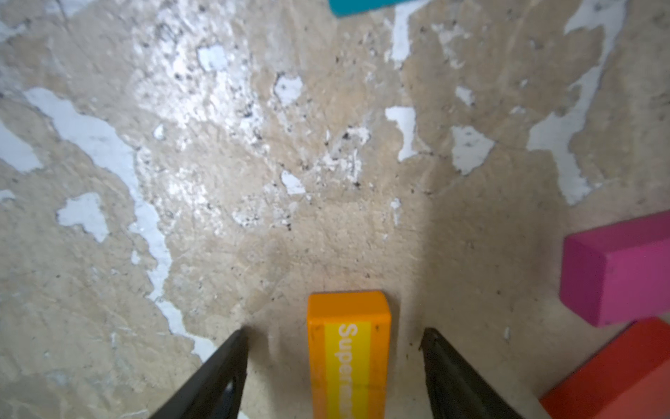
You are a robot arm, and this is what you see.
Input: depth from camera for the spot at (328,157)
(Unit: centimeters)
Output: 7.7 cm.
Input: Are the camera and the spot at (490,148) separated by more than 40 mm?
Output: Yes.
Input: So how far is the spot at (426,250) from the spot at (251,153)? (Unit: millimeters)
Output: It comes to 69 mm.
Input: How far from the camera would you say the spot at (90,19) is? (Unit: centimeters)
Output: It's about 6.3 cm away.
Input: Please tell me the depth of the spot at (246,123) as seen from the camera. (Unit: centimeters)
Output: The depth is 7.2 cm.
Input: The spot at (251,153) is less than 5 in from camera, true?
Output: Yes.
